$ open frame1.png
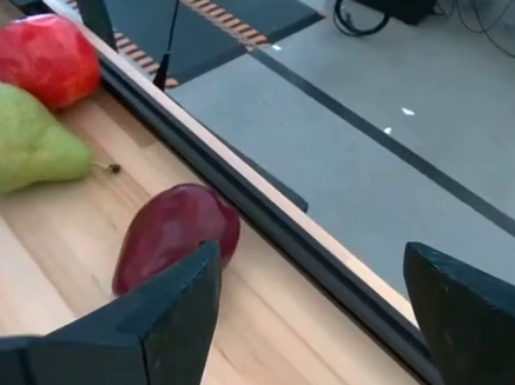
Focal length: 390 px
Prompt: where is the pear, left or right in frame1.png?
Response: Left.

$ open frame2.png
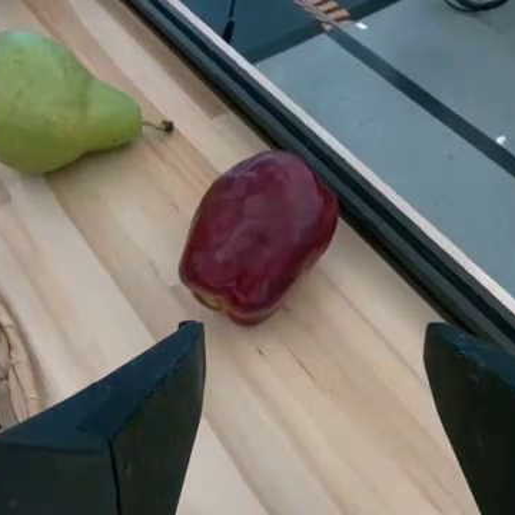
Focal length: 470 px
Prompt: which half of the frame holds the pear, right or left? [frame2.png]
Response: Left.

